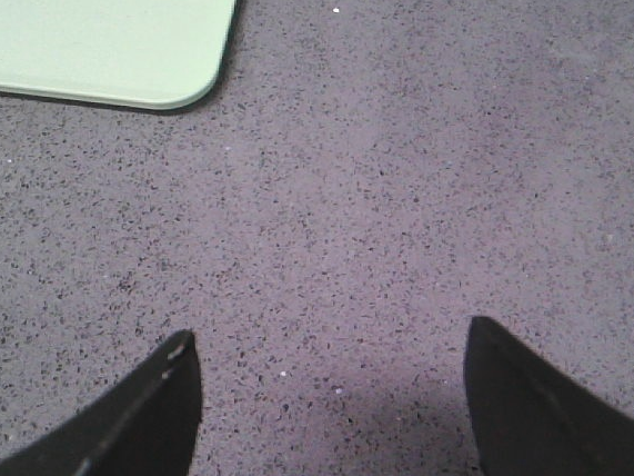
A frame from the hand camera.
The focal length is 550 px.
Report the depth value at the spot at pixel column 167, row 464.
Looks like 9.3 centimetres.
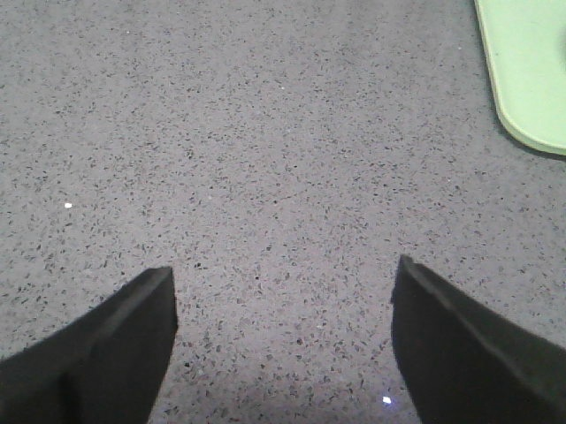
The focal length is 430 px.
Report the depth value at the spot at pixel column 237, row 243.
Looks like 24.7 centimetres.
